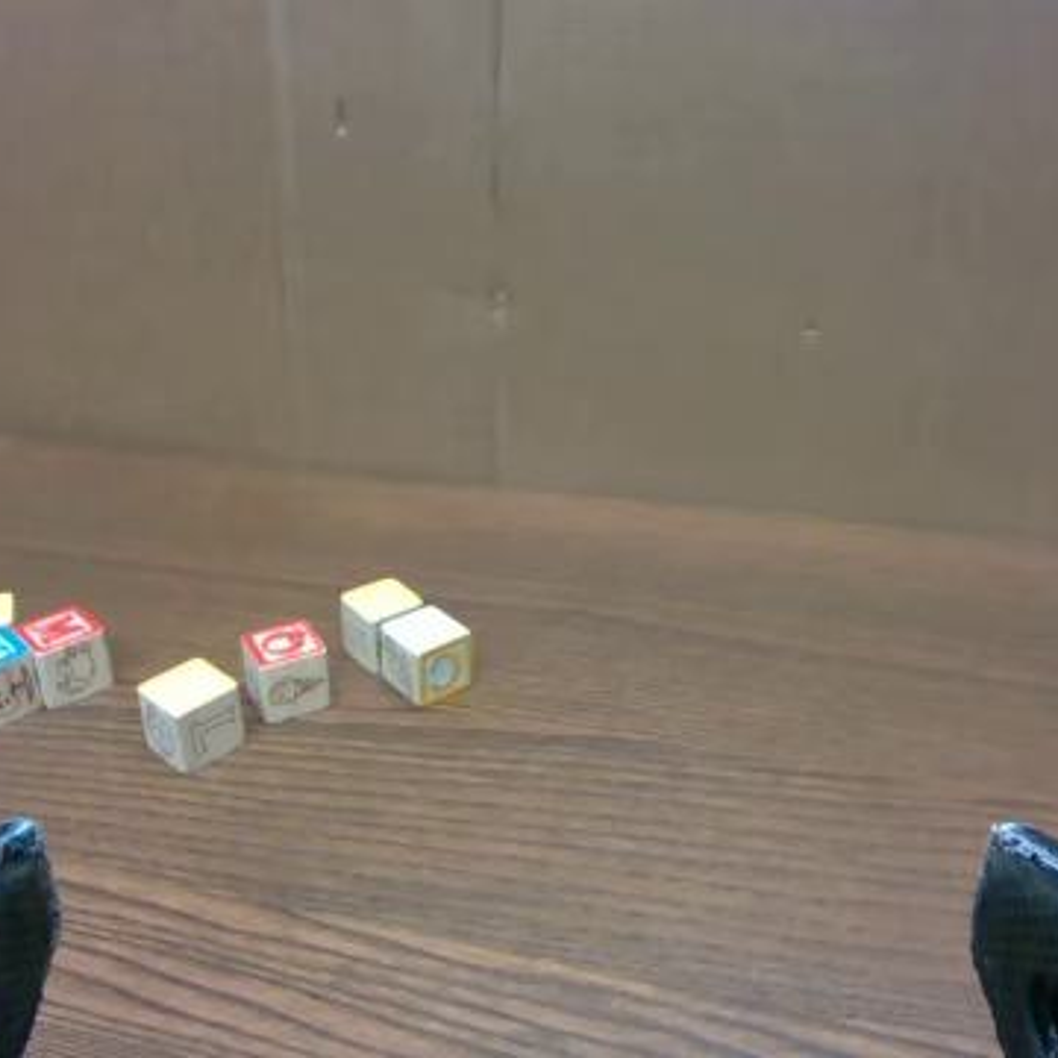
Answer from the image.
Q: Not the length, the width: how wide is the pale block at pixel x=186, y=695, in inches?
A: 1.6 inches
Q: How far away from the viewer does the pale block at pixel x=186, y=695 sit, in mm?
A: 386 millimetres
